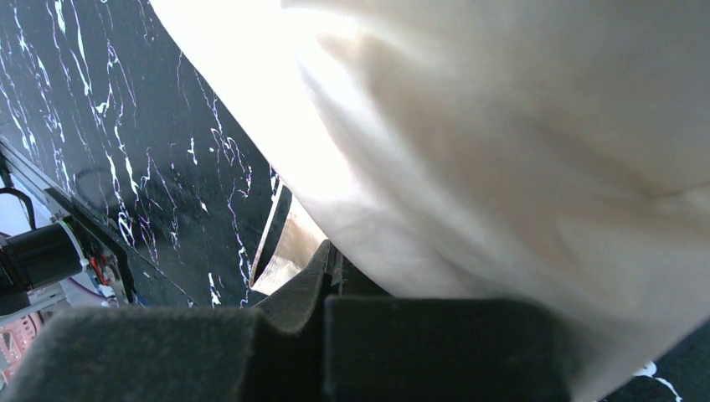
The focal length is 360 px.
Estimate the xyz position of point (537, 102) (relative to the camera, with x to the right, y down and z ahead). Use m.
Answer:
(0.044, -0.025, 0.087)

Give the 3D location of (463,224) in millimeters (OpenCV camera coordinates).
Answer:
(30, 6, 100)

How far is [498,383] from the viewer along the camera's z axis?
0.029 meters

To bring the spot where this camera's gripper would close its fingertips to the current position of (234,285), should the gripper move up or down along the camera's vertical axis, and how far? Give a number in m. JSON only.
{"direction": "down", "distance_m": 0.033}

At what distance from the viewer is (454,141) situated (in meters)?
0.102

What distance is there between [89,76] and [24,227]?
514 millimetres

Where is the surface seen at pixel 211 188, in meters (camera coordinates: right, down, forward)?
(-0.082, -0.009, 0.205)

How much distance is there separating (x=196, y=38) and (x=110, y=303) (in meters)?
0.420

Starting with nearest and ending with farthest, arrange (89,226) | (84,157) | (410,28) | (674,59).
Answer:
1. (674,59)
2. (410,28)
3. (84,157)
4. (89,226)

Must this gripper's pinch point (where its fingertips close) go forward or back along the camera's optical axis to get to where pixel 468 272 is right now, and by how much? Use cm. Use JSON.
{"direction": "back", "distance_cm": 4.7}

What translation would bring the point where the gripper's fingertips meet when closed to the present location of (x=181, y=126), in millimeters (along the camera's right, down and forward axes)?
(-90, -62, 53)

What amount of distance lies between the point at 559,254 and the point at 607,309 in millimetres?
17

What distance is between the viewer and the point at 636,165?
0.081 metres

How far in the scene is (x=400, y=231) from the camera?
0.114m

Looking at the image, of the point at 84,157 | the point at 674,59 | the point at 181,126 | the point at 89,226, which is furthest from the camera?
the point at 89,226

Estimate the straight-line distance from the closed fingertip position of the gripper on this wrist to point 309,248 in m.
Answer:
0.022

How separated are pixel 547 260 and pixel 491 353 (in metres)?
0.072

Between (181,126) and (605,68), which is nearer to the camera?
(605,68)

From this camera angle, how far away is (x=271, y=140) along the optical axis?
15.1cm

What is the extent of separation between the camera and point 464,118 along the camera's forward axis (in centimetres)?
9.9

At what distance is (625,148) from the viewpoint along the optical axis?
81mm

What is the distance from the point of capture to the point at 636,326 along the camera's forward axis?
8.9cm

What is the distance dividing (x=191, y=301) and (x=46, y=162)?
0.291 metres

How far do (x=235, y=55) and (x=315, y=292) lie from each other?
0.112 metres

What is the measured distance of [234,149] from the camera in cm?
17.9

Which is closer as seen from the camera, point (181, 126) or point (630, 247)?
point (630, 247)

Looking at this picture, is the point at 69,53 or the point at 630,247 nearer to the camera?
the point at 630,247
